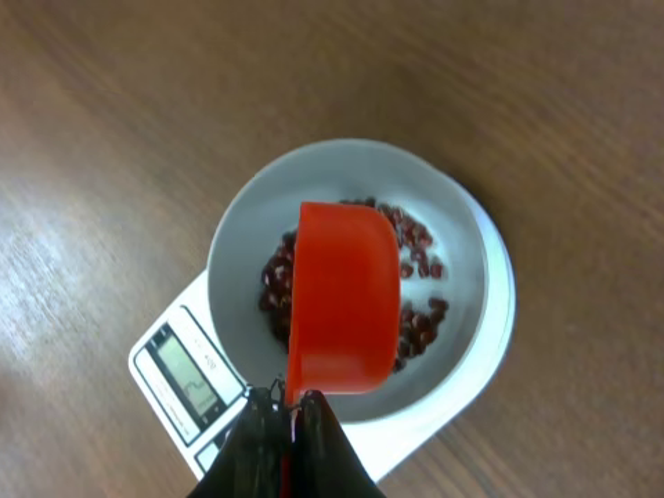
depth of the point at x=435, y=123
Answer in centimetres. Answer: 28.1 cm
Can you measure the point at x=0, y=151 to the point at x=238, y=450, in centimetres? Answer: 42.4 cm
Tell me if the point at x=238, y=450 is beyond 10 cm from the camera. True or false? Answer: False
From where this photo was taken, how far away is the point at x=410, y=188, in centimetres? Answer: 21.3 cm
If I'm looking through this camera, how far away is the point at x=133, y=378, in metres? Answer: 0.295 m
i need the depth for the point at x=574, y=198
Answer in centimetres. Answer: 25.5 cm
